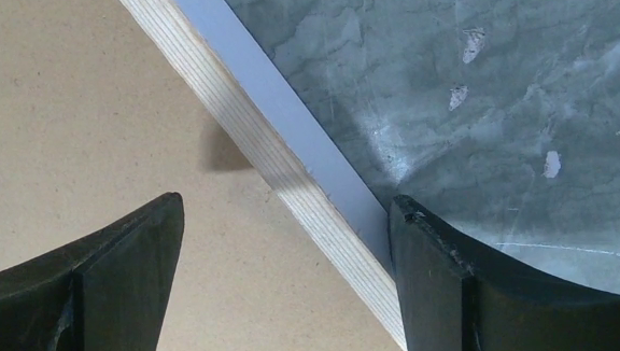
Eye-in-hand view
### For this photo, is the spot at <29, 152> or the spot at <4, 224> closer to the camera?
The closer one is the spot at <29, 152>.

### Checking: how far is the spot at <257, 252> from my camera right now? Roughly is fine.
About 18 cm.

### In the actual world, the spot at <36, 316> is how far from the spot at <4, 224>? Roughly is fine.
approx 21 cm

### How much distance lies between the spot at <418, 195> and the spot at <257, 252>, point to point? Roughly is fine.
~7 cm

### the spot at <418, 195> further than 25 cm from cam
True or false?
false

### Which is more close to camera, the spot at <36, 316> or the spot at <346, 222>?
Pretty sure it's the spot at <36, 316>.

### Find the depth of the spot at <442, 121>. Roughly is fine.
Roughly 13 cm from the viewpoint.

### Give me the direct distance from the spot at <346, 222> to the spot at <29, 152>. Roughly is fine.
I get 15 cm.

